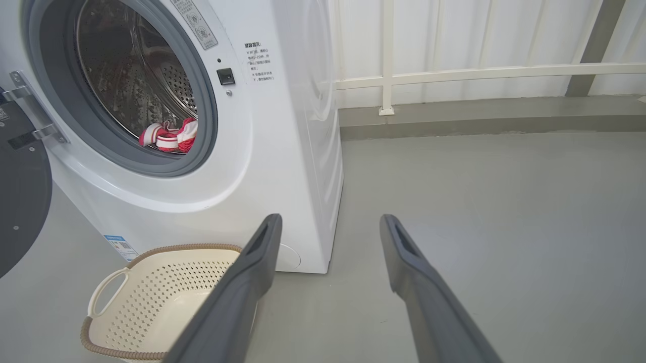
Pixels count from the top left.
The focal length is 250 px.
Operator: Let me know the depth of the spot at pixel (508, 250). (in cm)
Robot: 56.2 centimetres
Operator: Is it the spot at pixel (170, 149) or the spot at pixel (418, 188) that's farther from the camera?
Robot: The spot at pixel (418, 188)
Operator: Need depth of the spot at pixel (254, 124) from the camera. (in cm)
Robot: 35.6 centimetres
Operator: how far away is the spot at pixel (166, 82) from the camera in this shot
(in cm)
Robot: 63.8 centimetres
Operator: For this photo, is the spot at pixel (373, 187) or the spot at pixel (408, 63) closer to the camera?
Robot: The spot at pixel (373, 187)
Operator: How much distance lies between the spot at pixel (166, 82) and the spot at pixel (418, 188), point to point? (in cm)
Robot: 79.1 centimetres
